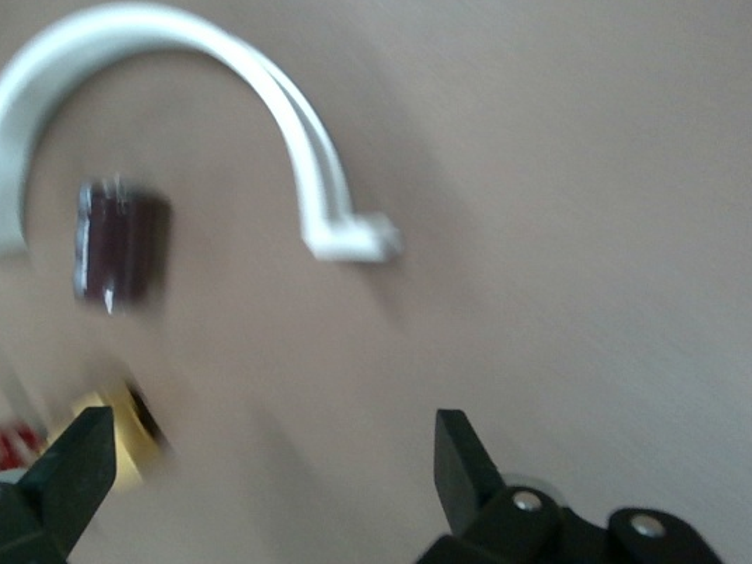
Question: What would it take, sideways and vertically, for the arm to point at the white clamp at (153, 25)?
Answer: Left 4.6 centimeters, then up 13.4 centimeters.

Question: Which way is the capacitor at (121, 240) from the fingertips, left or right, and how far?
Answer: Left 6.4 centimeters.

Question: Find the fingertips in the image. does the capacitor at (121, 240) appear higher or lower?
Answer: Higher.

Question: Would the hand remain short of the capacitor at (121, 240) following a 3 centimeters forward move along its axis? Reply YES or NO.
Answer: YES.

